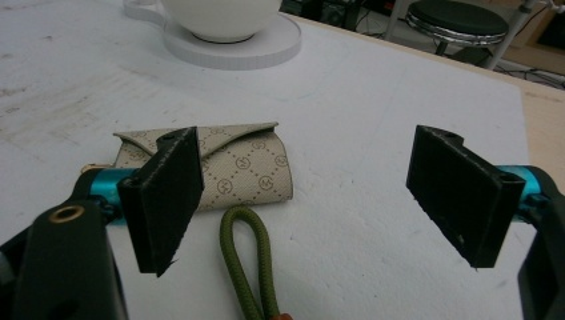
[request] Based on this photo, what's the distance between point (184, 42) and point (507, 175), in m?
[reply] 0.32 m
[request] the depth at point (21, 162), in m?
[reply] 0.19 m
[request] From the camera's point of view, is point (507, 175) or point (184, 42) farther away?
[reply] Point (184, 42)
[request] Find the distance between point (143, 16) and the camera. Use m.
[reply] 0.38 m
[request] From the camera's point of view, is point (259, 287) or point (341, 191) farther away?
[reply] Point (341, 191)
[request] From this vantage point, how far off is point (16, 20), in m?
[reply] 0.35 m
